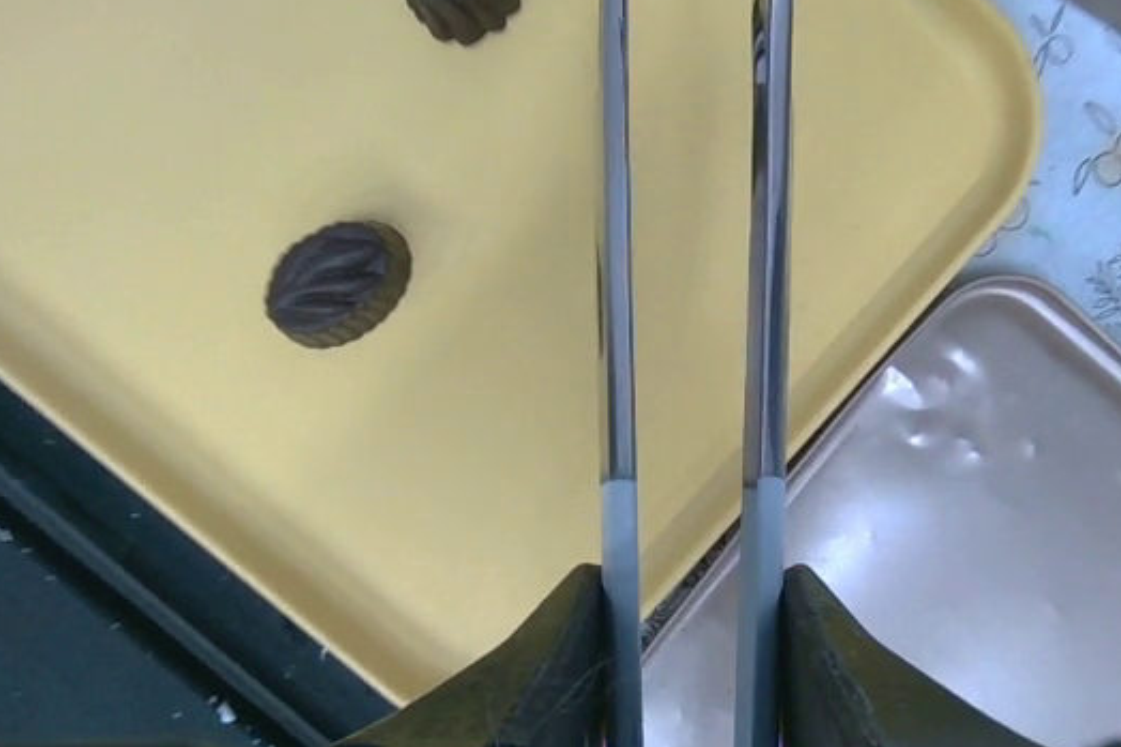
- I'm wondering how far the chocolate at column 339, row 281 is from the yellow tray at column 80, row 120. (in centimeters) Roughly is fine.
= 8
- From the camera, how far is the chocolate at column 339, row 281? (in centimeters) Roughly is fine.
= 21
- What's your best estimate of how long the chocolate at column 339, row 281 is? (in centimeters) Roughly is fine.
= 4
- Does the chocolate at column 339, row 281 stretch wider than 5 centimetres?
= nope
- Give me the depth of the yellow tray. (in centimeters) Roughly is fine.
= 22
